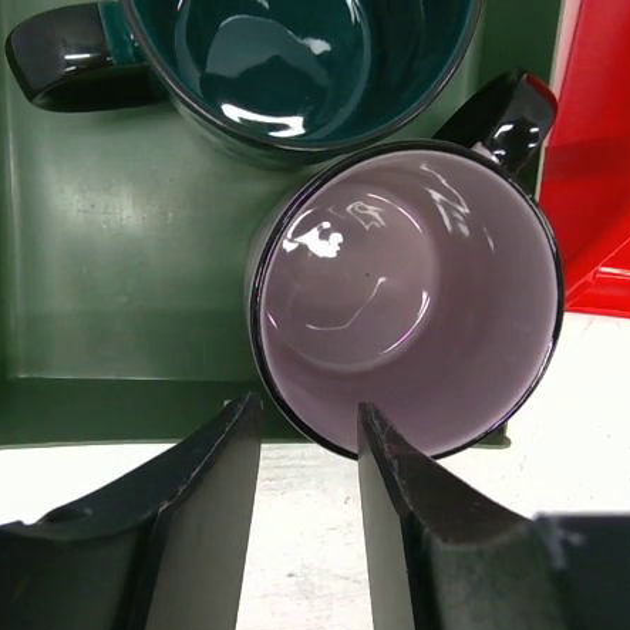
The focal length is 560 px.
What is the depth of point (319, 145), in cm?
13.8
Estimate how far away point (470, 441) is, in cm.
16.3
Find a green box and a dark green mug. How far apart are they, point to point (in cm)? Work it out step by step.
Green box: pixel (87, 235), depth ≈ 21.1 cm
Dark green mug: pixel (295, 81), depth ≈ 20.6 cm
Gap across the image ≈ 9.7 cm
Depth gap = 21.1 - 20.6 = 0.5 cm
Distance = sqrt(gap across the image^2 + depth gap^2) = sqrt(9.7^2 + 0.5^2) = 9.7 cm
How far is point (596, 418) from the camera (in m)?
0.27
